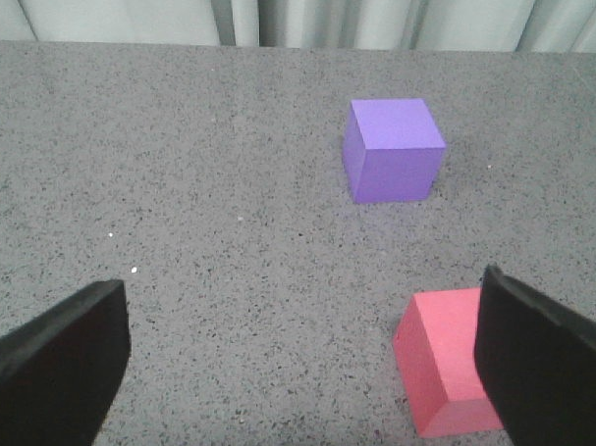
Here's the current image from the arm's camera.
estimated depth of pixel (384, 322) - 32.3 centimetres
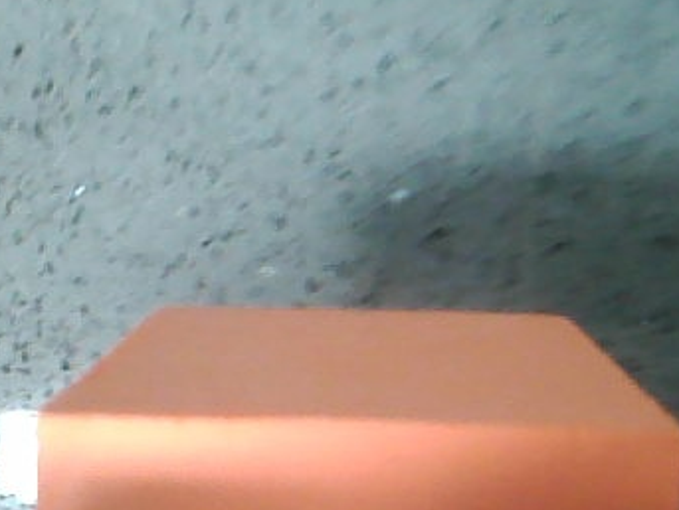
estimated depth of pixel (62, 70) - 20.6 centimetres
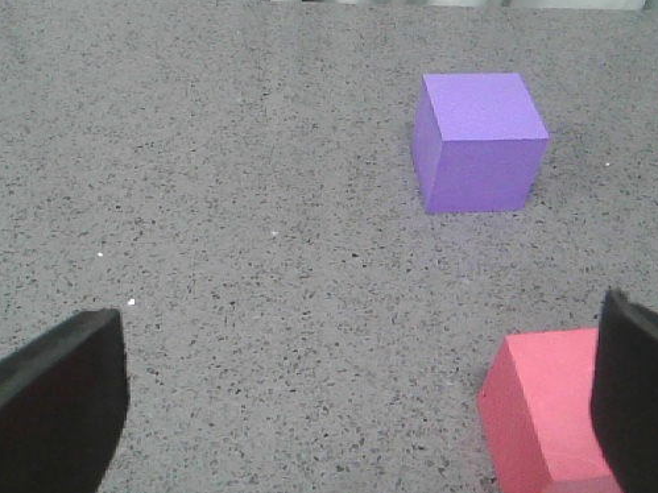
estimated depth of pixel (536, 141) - 34.9 centimetres
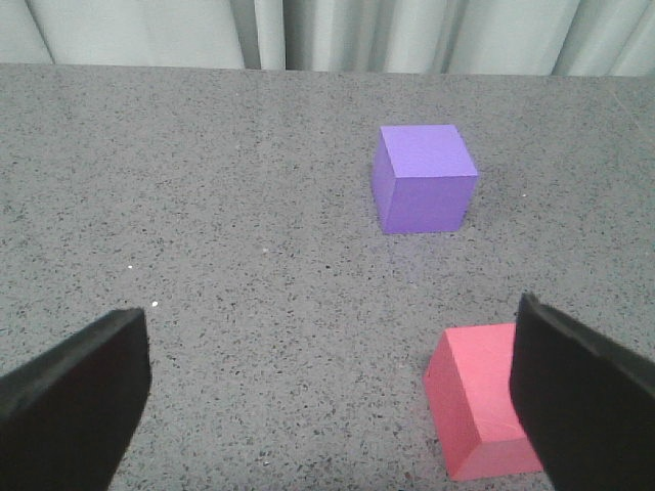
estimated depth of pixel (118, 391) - 8.4 centimetres
